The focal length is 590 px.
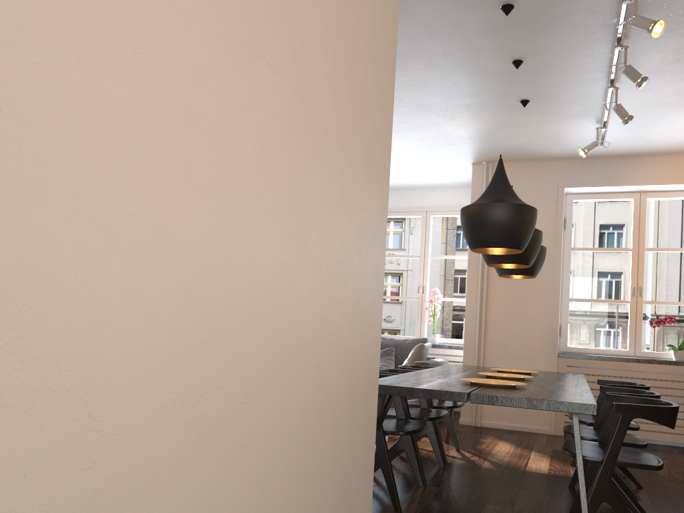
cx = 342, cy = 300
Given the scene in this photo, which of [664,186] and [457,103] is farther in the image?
[664,186]

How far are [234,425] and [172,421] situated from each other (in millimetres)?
131

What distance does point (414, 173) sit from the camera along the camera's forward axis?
6.89 m

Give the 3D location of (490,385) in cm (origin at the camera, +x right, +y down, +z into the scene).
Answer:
(79, 45, 314)

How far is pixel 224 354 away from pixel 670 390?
5.86 meters

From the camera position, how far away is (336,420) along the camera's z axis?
107 cm

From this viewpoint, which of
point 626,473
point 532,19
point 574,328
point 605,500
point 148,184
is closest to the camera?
point 148,184

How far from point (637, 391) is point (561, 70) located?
2.20 m

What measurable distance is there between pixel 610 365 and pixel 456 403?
6.82ft

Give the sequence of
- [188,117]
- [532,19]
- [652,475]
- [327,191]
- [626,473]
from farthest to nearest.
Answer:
1. [652,475]
2. [626,473]
3. [532,19]
4. [327,191]
5. [188,117]

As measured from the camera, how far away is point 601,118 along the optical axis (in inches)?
192

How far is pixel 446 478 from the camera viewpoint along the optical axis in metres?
3.86

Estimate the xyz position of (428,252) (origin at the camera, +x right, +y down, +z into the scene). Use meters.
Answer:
(1.09, -0.61, 7.44)

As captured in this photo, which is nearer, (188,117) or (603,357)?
(188,117)

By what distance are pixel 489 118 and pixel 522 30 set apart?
1480 mm

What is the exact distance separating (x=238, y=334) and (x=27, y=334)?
310 millimetres

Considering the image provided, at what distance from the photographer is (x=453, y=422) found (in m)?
6.33

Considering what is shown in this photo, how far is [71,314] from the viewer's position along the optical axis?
1.62 feet

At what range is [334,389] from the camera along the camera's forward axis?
1.06 meters

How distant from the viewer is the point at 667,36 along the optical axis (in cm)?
353

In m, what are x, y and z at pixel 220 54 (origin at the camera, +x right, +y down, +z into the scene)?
(-0.14, -0.28, 0.68)

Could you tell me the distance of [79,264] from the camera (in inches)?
19.6

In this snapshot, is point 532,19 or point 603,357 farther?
point 603,357
